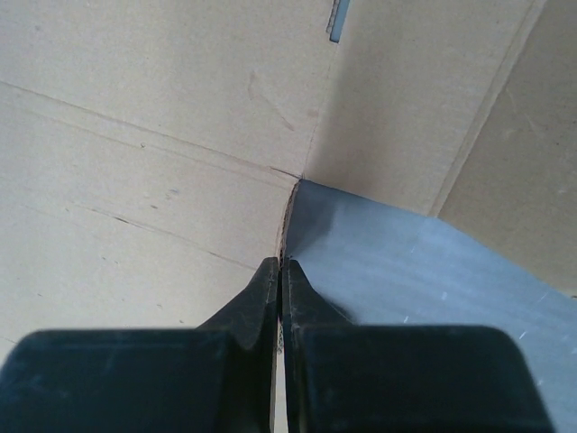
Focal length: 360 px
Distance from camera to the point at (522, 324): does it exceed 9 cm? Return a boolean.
True
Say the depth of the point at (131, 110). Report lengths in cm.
18.0 cm.
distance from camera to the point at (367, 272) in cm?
18.5 cm.
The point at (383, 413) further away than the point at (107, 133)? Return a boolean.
False
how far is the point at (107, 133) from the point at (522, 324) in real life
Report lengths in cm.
23.6 cm.
